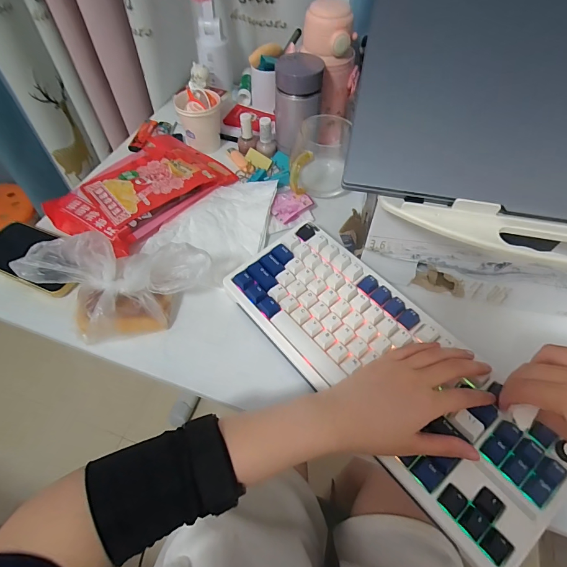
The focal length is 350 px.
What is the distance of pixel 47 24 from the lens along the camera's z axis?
620 mm

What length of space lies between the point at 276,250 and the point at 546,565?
112.9 centimetres

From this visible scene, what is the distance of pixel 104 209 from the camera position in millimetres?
462

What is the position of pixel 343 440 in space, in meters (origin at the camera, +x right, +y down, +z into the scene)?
(0.047, 0.123, 0.270)

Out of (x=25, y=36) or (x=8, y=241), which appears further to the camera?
(x=25, y=36)

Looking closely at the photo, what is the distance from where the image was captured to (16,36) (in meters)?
0.646

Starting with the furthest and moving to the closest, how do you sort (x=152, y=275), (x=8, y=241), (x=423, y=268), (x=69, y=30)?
1. (x=69, y=30)
2. (x=8, y=241)
3. (x=423, y=268)
4. (x=152, y=275)

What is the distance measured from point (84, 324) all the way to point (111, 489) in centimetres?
20.0

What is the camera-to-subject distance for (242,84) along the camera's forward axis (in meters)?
0.652

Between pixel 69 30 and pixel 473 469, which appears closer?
pixel 473 469

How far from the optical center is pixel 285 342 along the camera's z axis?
1.219ft

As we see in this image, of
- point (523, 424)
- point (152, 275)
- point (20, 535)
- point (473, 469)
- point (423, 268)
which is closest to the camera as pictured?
point (20, 535)

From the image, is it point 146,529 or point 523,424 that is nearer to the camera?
point 146,529

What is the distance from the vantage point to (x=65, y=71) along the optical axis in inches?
27.07

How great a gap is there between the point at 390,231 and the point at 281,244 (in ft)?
0.430

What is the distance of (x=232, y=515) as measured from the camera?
44.6 centimetres

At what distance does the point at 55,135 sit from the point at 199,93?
0.469 m

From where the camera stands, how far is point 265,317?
381 mm

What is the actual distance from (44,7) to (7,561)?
799 mm

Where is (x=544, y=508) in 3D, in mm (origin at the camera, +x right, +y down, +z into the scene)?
(208, 179, 275)

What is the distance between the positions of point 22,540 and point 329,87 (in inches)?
23.32

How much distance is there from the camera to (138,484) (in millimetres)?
234

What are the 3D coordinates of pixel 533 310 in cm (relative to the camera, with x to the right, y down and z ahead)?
(29.6, 3.2, 40.9)
